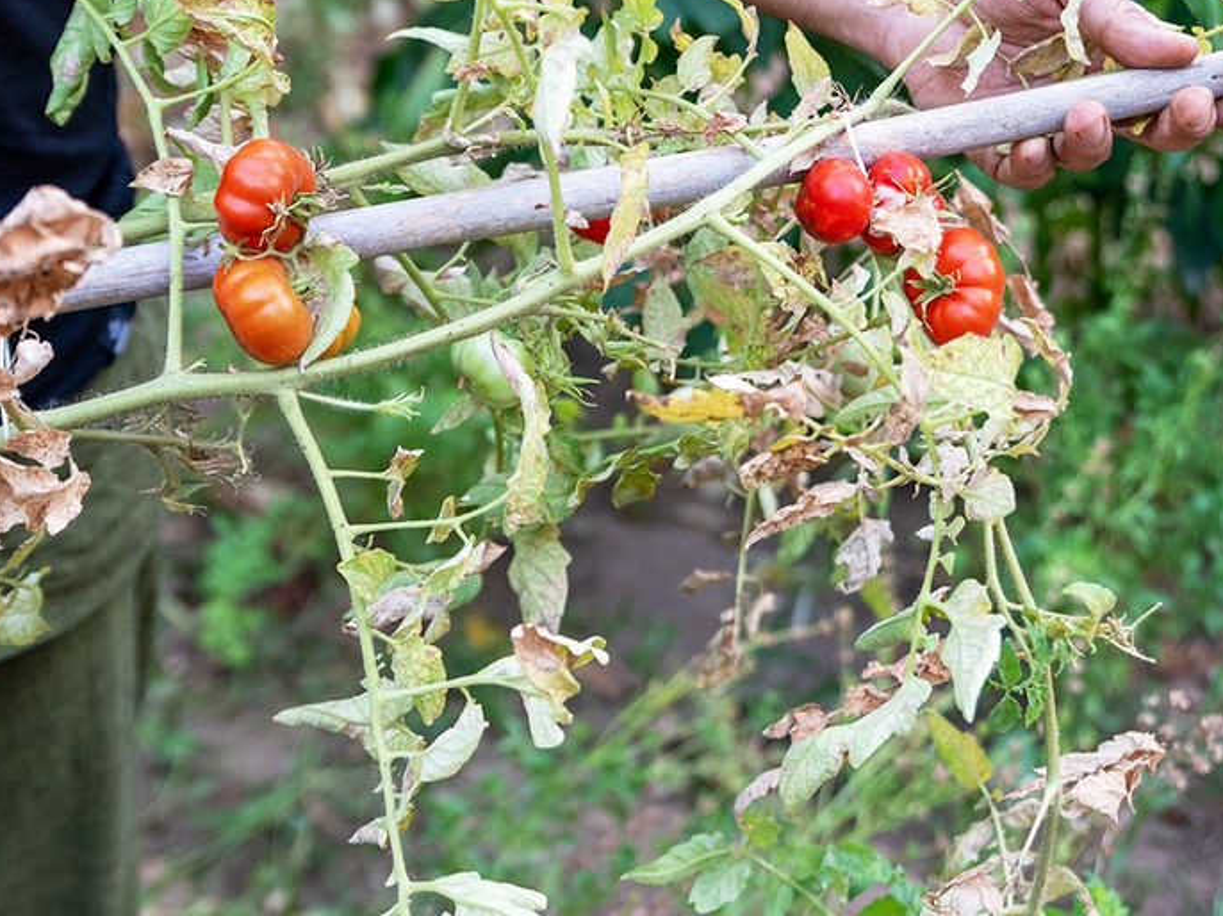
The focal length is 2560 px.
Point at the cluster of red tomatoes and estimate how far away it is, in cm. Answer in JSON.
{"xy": [261, 252], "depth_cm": 101.0}
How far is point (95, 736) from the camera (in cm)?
146.9
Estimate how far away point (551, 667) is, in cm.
97.8
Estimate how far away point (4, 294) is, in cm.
90.0
